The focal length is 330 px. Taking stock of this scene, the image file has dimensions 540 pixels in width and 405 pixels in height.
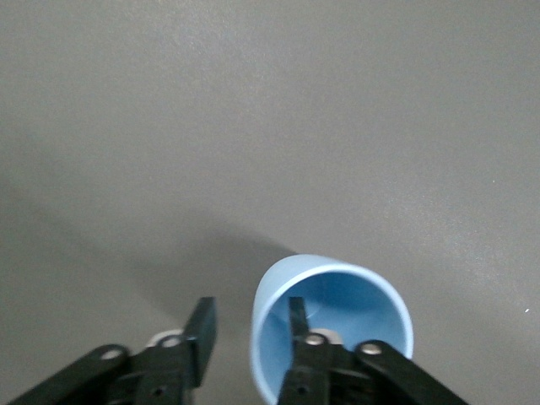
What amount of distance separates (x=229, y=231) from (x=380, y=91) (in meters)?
0.165

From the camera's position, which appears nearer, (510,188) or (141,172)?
(141,172)

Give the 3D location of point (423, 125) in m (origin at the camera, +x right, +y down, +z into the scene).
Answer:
(0.124, -0.066, 0.266)

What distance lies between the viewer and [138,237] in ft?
0.810

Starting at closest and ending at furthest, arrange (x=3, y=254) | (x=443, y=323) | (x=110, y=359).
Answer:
(x=110, y=359) < (x=3, y=254) < (x=443, y=323)

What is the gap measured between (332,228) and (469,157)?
13.0 cm

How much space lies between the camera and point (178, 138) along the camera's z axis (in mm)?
249

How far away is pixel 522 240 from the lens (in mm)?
275

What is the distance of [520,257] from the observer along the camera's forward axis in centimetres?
27.5

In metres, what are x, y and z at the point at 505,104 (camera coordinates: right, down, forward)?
(0.196, -0.086, 0.273)

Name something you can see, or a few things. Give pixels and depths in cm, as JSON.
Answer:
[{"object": "cup", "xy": [337, 291], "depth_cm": 23.3}]

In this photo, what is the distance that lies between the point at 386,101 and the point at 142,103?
0.191 meters

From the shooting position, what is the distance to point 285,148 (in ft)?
0.841

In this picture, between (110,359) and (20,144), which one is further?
(20,144)

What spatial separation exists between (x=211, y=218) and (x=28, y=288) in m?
0.144

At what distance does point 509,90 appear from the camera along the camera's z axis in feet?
0.894

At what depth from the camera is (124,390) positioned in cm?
10.5

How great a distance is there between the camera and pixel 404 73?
0.264 meters
